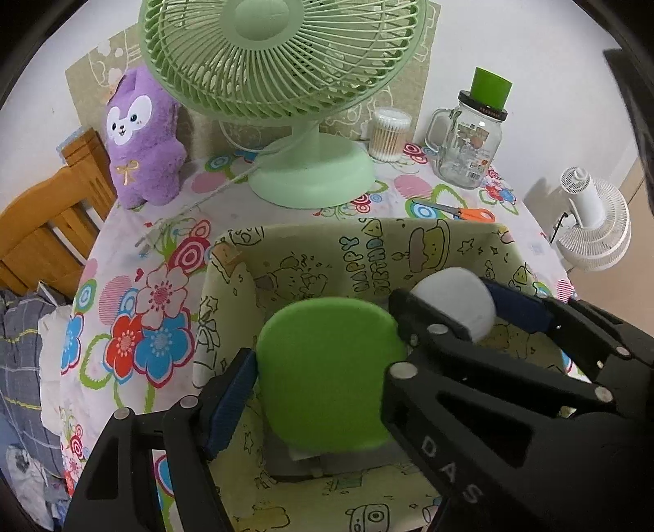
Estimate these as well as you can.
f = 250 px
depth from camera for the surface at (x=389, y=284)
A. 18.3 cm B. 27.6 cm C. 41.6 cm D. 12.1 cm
A. 18.3 cm
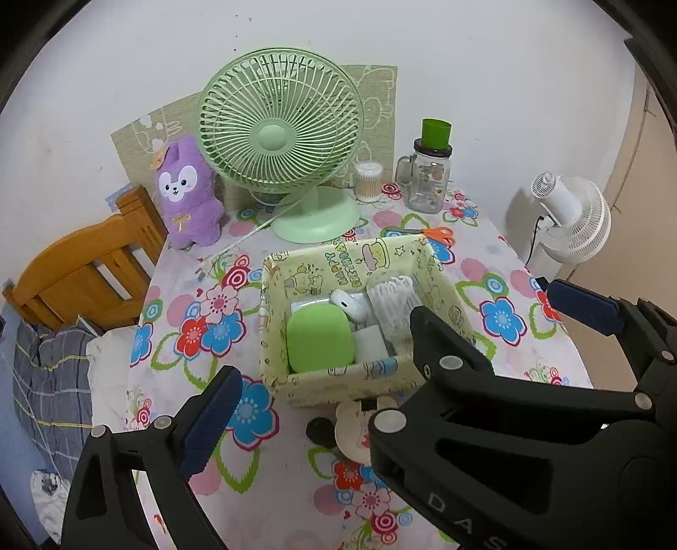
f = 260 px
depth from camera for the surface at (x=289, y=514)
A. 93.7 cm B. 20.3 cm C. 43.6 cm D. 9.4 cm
B. 20.3 cm
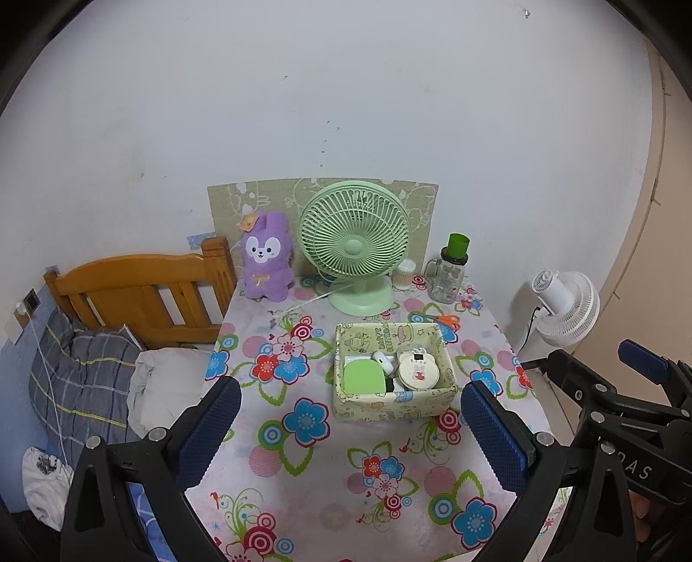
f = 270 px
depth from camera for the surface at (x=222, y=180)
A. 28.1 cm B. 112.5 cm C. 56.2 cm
C. 56.2 cm
